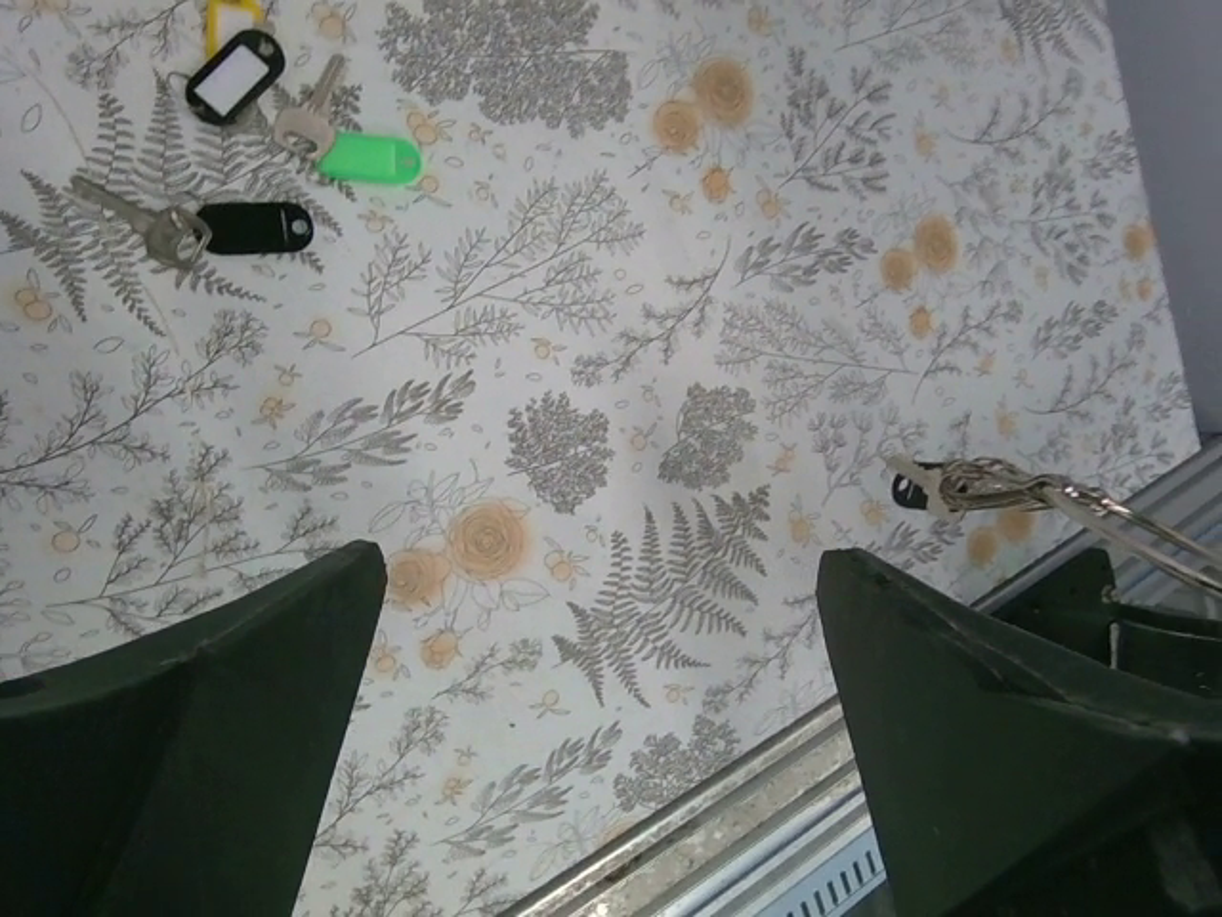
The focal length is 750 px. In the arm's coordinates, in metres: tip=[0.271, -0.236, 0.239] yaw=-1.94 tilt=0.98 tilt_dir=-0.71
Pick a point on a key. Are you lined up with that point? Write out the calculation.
Key: pixel (176, 234)
Spot straight below the gripper: (391, 514)
Offset right in the picture ~ -0.091 m
Offset up in the picture ~ 0.120 m
Picture right, in the arm's axes = (cos(yaw), sin(yaw)) = (cos(-1.94), sin(-1.94)) = (-0.361, -0.933)
Picture up, in the arm's axes = (-sin(yaw), cos(yaw)) = (0.933, -0.361)
Move = offset right * picture right + offset up * picture up = -0.091 * (-0.361, -0.933) + 0.120 * (0.933, -0.361) = (0.145, 0.042) m
Goal = tip + move = (0.271, -0.236) + (0.145, 0.042) = (0.416, -0.194) m
Distance to move = sqrt(0.145**2 + 0.042**2) = 0.151 m
Lined up (within 0.02 m)? 0.151 >= 0.02, so no
